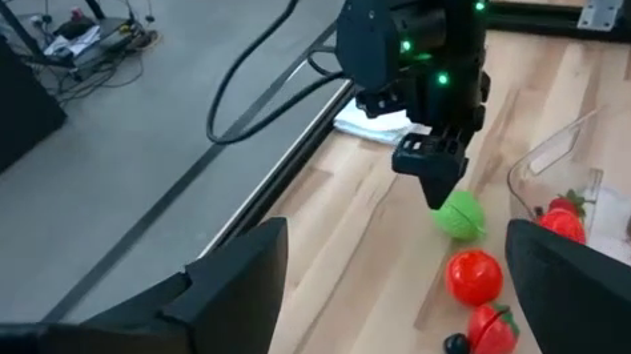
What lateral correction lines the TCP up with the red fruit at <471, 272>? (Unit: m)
Right: 0.094 metres
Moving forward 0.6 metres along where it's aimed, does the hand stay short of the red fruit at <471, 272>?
No
